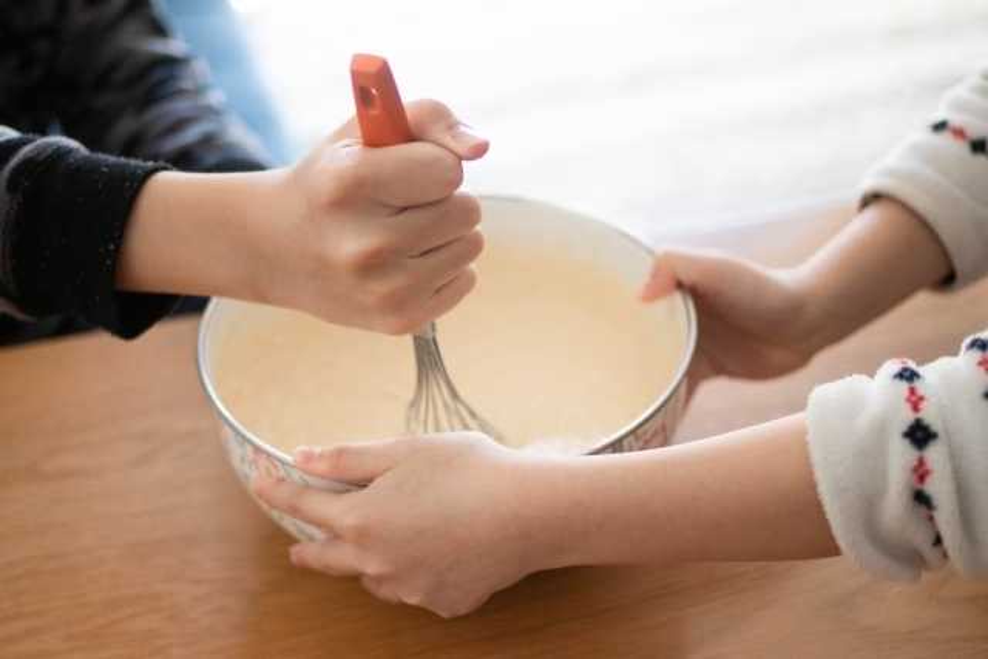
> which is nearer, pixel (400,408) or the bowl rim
The bowl rim.
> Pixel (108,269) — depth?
65.6cm.
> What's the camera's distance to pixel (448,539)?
59.8cm.
